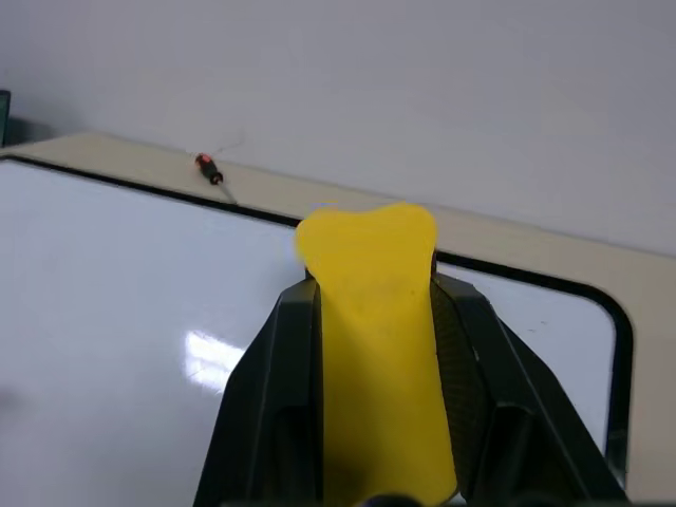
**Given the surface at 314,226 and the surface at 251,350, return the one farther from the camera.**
The surface at 314,226

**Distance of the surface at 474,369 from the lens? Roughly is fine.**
7 centimetres

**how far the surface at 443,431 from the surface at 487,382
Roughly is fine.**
3 centimetres

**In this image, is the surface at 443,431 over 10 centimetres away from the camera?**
No

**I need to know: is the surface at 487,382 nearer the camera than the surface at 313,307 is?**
Yes

